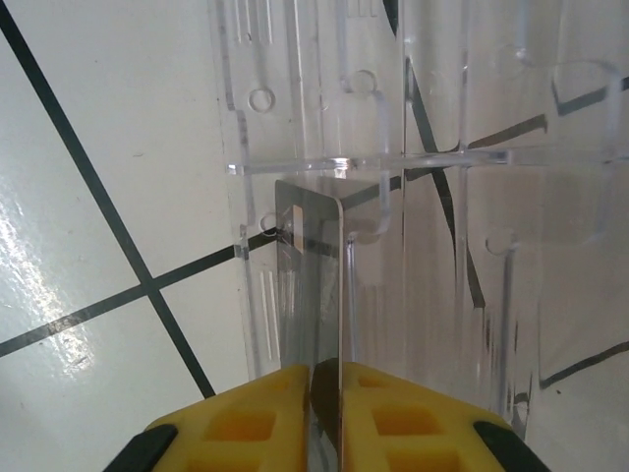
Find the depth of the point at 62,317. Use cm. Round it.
12 centimeters.

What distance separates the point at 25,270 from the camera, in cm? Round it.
11 centimeters.

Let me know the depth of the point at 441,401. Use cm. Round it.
7 centimeters.

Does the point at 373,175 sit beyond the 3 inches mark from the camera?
Yes.

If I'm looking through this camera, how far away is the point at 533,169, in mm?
132 millimeters.

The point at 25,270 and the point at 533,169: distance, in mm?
165 millimeters.

